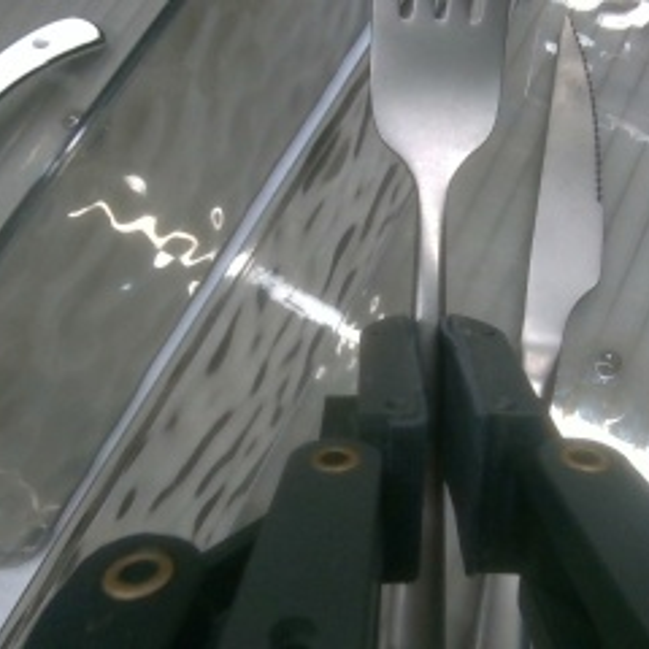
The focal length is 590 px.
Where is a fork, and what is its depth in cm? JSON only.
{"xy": [434, 93], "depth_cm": 9.2}
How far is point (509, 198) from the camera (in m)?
0.185
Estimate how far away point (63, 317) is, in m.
0.131
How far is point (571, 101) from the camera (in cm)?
19.3
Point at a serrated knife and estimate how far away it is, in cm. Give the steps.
Position in the image: (558, 204)
Endpoints: (538, 205), (600, 212)
Span in pixels = √((600 − 538)² + (212 − 205)²) = 62 px
Actual span ≈ 1.9 cm
Distance from the camera = focal length × actual span ÷ span in pixels = 590 × 1.9 ÷ 62 = 18.1 cm
